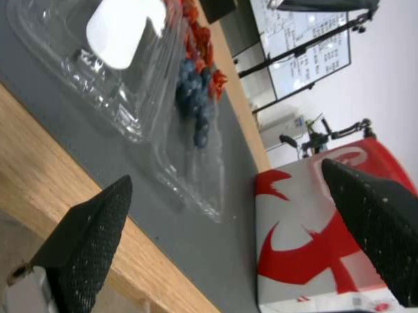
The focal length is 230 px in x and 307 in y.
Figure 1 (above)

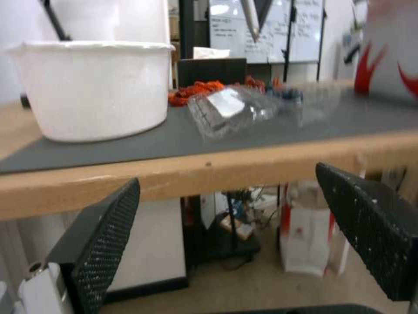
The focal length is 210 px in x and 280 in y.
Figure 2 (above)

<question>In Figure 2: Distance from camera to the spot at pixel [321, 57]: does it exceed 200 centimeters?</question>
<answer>yes</answer>
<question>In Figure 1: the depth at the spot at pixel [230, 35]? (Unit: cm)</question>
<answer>about 264.4 centimeters</answer>
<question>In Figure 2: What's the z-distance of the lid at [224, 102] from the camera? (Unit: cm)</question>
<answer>about 32.2 centimeters</answer>
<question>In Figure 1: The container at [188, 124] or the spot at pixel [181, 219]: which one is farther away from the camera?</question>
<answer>the container at [188, 124]</answer>
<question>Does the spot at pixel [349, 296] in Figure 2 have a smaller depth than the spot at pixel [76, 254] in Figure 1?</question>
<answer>no</answer>
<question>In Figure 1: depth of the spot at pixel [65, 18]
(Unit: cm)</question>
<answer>about 16.2 centimeters</answer>
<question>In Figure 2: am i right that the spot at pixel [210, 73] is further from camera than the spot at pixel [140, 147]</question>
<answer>yes</answer>
